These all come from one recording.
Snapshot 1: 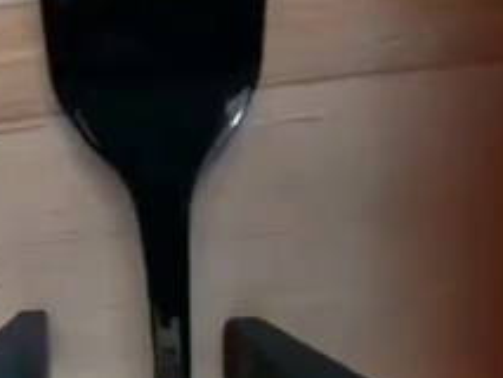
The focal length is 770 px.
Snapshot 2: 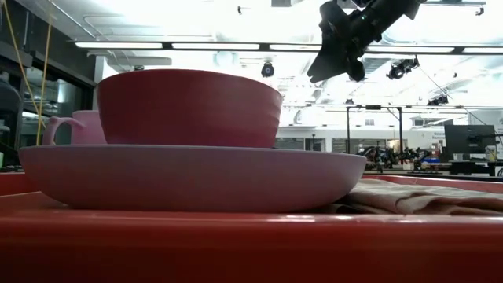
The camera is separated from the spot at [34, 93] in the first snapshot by 9.5 cm.
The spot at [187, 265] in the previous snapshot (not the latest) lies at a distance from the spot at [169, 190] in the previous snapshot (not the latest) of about 1.2 cm.
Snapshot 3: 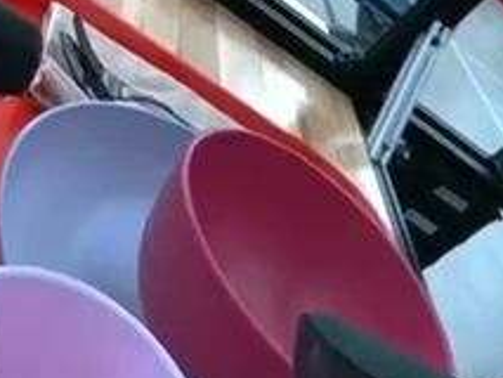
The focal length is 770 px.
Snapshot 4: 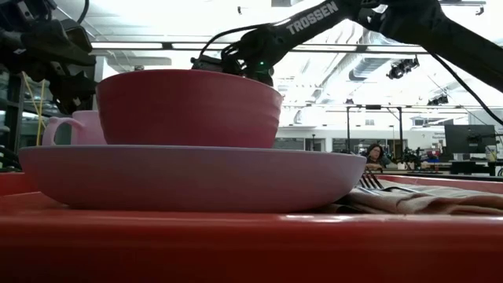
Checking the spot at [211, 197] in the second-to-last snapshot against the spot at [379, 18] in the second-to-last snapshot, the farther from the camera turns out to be the spot at [379, 18] in the second-to-last snapshot.
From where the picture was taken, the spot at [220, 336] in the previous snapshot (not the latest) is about 27.6 cm away.
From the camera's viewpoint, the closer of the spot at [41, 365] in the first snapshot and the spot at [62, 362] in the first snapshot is the spot at [41, 365] in the first snapshot.
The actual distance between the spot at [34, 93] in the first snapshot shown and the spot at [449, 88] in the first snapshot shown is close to 5.1 cm.
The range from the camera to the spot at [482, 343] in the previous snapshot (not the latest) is 297.3 cm.
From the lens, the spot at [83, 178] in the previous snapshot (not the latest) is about 38.8 cm away.
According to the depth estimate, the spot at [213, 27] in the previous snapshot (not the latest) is 72.1 cm from the camera.
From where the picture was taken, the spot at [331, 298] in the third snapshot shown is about 39.7 cm away.
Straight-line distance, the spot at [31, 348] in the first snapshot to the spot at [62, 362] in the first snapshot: 2.3 cm.
